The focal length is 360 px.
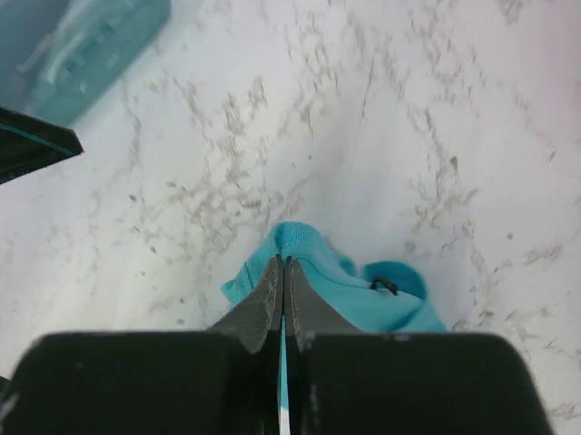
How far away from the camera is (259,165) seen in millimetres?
457

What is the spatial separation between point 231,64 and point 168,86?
0.11 metres

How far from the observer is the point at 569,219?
0.34m

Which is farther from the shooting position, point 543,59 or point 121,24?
point 121,24

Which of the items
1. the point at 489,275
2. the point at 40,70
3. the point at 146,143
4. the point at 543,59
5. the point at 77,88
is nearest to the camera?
the point at 489,275

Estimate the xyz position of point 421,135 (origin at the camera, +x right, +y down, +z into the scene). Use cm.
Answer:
(15.3, -9.6, 40.7)

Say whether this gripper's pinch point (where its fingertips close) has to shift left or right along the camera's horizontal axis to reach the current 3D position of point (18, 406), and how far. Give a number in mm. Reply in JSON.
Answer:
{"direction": "left", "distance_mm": 21}

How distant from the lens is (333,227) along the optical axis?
0.41m

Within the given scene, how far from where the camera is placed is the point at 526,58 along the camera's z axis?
39.6cm

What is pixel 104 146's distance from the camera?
1.775ft

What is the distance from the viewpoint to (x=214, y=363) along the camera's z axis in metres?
0.03

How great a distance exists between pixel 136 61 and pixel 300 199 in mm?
375

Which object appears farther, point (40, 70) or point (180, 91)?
point (40, 70)

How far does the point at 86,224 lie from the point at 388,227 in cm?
42.2

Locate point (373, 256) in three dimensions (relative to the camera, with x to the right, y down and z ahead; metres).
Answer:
(0.093, 0.041, 0.388)

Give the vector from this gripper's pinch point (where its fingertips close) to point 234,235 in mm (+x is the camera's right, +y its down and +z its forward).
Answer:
(-65, 0, 292)

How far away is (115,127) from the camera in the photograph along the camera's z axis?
54.5 cm

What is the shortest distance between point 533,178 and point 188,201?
40.2 cm

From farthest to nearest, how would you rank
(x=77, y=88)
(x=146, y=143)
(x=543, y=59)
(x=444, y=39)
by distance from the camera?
(x=77, y=88) > (x=146, y=143) > (x=444, y=39) > (x=543, y=59)

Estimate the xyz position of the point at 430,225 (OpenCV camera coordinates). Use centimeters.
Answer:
(15.2, 0.7, 37.9)

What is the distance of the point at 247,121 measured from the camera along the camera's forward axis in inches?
18.85

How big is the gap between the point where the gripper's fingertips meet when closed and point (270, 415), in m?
0.08

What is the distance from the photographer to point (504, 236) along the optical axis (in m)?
0.36

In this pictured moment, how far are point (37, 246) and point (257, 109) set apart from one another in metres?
0.39

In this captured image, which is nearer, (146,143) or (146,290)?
(146,290)

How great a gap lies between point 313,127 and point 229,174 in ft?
0.41

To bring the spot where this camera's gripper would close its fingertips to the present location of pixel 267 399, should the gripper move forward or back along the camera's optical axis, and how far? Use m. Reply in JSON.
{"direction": "back", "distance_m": 0.090}
